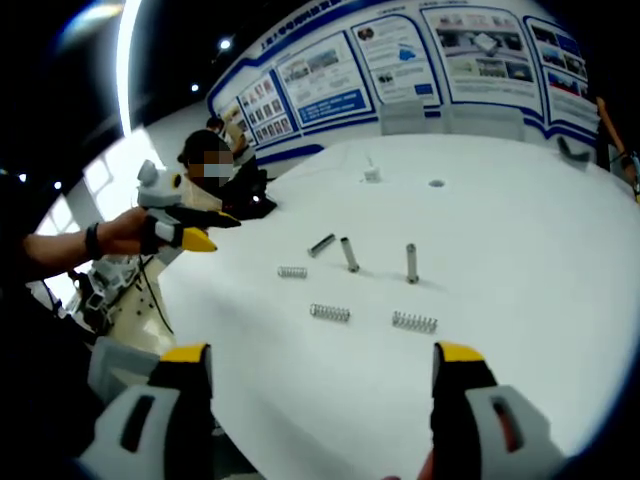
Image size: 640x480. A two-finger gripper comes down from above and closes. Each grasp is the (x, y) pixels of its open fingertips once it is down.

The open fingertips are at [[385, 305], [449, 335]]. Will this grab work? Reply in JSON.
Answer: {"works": true}

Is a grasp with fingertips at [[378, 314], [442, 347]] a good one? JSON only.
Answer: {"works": false, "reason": "slips"}

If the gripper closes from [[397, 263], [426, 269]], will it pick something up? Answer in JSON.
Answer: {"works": true}

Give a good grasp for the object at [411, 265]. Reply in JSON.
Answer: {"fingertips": [[399, 270], [423, 259]]}

